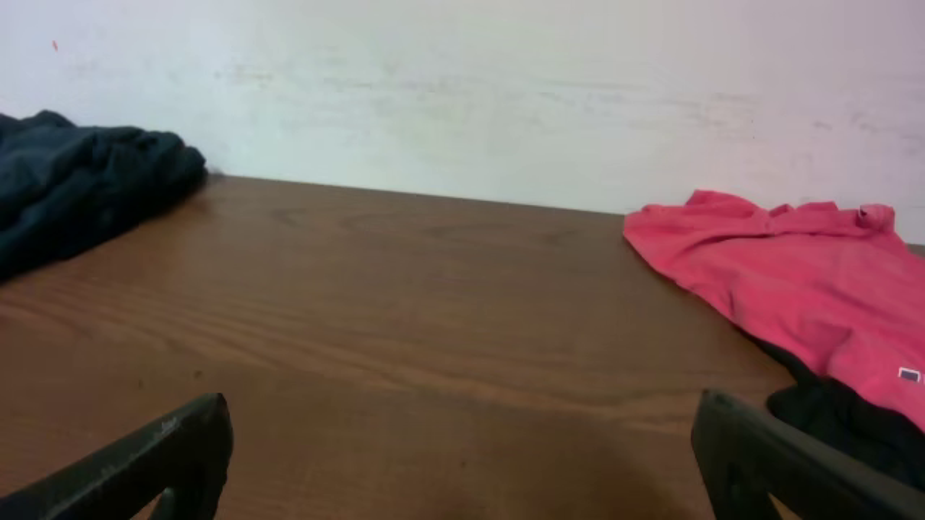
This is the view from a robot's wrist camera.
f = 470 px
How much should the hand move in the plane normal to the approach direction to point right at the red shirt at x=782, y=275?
29.7 cm right; 12.1 cm down
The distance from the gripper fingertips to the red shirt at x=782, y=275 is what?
roughly 44.9 cm
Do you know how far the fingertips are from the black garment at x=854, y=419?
roughly 31.5 cm
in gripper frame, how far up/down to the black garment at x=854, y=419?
13.7 cm down
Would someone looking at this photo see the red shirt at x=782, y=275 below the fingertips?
no
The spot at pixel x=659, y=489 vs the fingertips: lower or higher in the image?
lower
